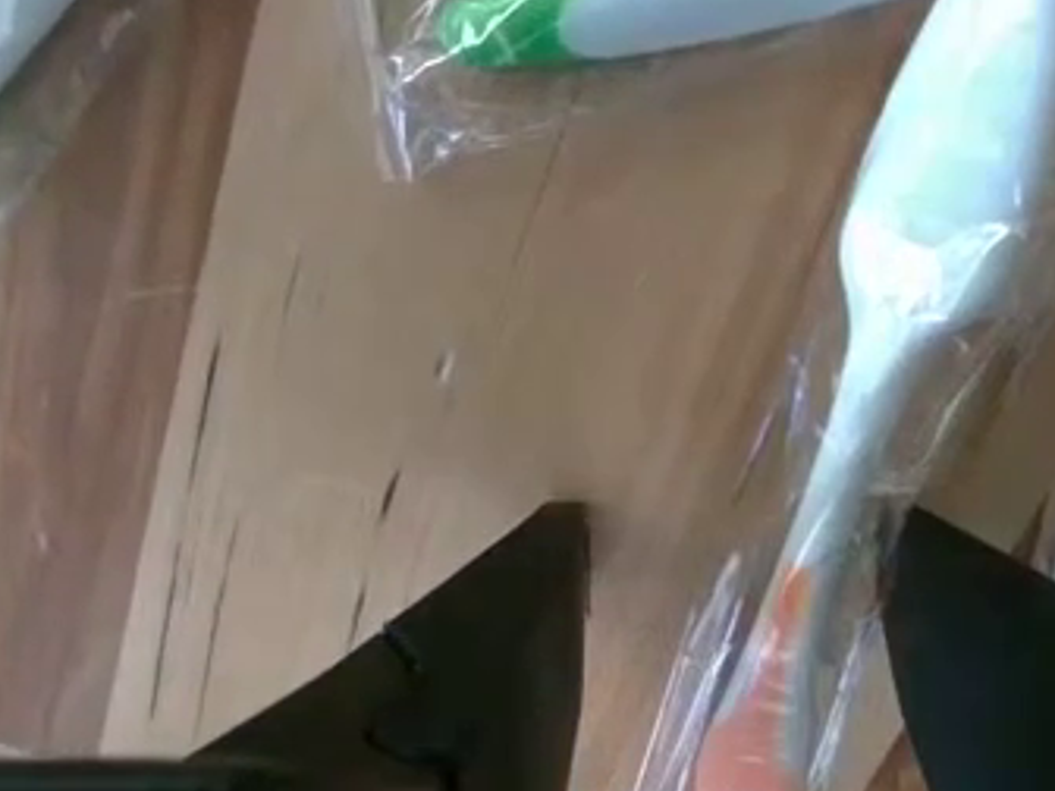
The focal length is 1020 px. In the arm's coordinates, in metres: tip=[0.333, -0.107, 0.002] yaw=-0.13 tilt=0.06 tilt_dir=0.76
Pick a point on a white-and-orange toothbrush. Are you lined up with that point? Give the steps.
White-and-orange toothbrush: at (861, 406)
Spot straight below the gripper: (734, 565)
Offset right in the picture: about 0.008 m
Offset up in the picture: about 0.024 m
Picture right, in the arm's axes = (cos(yaw), sin(yaw)) = (cos(-0.13), sin(-0.13)) = (0.992, -0.130)
Picture up, in the arm's axes = (-sin(yaw), cos(yaw)) = (0.130, 0.992)
Move = offset right * picture right + offset up * picture up = 0.008 * (0.992, -0.130) + 0.024 * (0.130, 0.992) = (0.011, 0.023) m
Goal = tip + move = (0.333, -0.107) + (0.011, 0.023) = (0.344, -0.084) m
Length of the move = sqrt(0.011^2 + 0.023^2) = 0.025 m
Lined up (within 0.02 m)? 0.025 >= 0.02, so no
